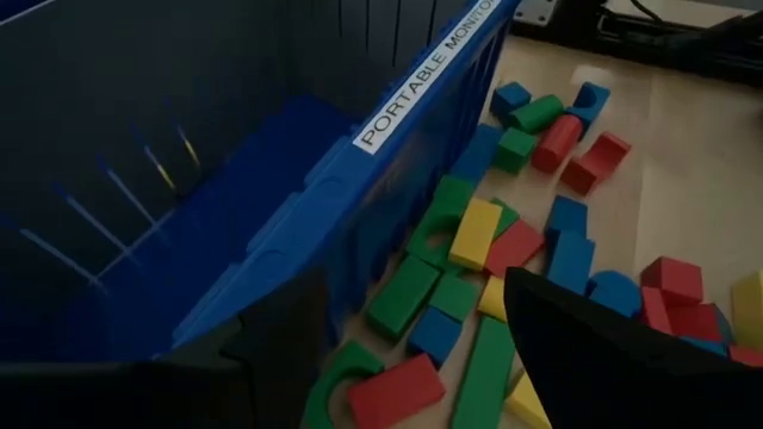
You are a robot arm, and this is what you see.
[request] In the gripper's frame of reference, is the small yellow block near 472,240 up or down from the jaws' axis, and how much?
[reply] The gripper should go 6.9 cm down.
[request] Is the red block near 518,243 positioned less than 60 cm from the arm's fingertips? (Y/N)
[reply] Y.
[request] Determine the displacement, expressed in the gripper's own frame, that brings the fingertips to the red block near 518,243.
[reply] Move the gripper 10.3 cm to the right, 7.8 cm down and 20.6 cm forward.
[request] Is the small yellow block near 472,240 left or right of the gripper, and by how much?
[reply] Roughly 6.1 cm to the right.
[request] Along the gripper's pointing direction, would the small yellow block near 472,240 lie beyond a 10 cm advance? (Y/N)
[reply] Y.
